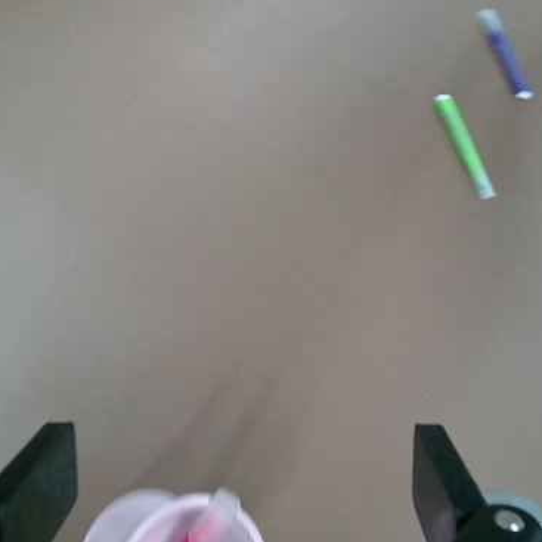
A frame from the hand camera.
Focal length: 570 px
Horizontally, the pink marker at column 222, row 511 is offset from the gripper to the left.
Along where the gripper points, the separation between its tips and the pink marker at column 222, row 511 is 0.145 m.
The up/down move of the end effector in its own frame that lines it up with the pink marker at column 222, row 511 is 0.115 m down.
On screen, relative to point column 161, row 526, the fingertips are higher.
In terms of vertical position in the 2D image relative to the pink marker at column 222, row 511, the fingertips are further up.
